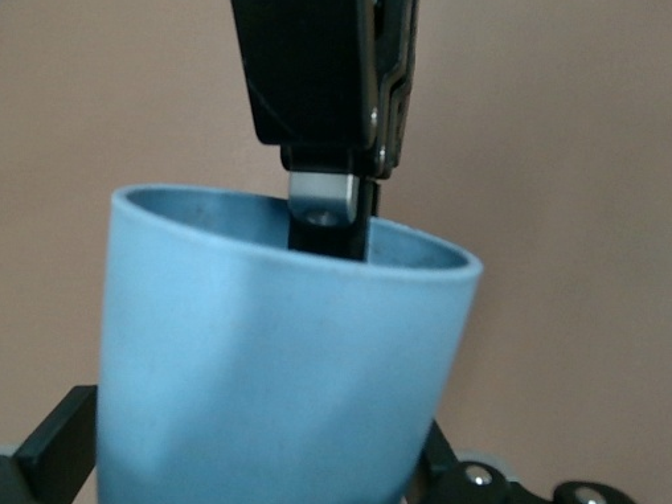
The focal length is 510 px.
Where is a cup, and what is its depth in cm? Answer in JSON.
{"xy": [274, 376], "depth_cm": 9.8}
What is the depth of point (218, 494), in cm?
10.5
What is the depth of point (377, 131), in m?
0.13
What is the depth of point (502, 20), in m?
0.59
